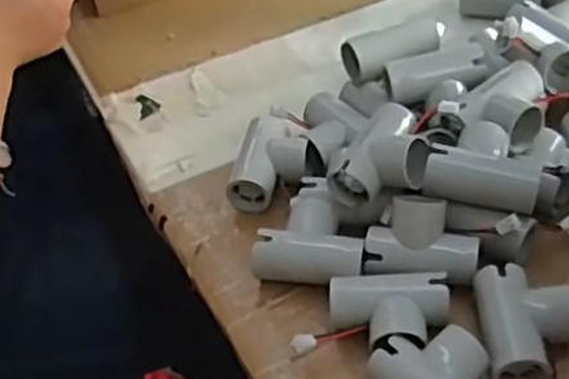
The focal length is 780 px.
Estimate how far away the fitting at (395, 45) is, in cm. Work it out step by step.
Edges: (343, 66), (443, 25)
Actual size ≈ 8.6 cm
Apparent size = √((443 - 343)² + (66 - 25)²) = 108 px
Depth = focal length × actual size / apparent size = 780 × 8.6 / 108 = 62.1 cm
